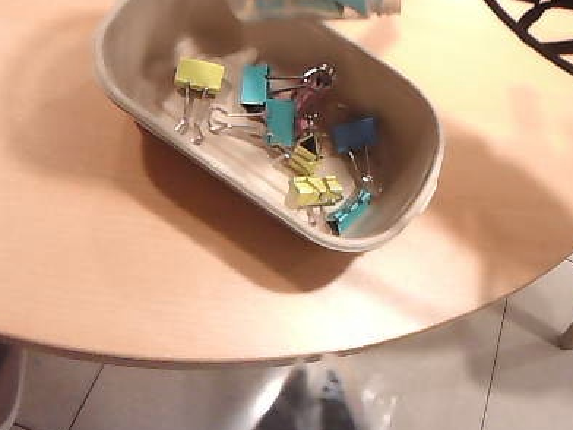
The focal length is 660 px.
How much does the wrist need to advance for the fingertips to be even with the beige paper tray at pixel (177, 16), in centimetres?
approx. 29.5cm
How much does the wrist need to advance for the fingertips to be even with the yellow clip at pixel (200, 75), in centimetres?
approx. 27.9cm
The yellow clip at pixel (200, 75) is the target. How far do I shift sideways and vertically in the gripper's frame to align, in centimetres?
left by 9.2cm / down by 7.9cm
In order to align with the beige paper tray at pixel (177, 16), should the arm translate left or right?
left
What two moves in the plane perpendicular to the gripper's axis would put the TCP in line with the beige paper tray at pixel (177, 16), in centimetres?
left by 10.5cm / down by 5.0cm
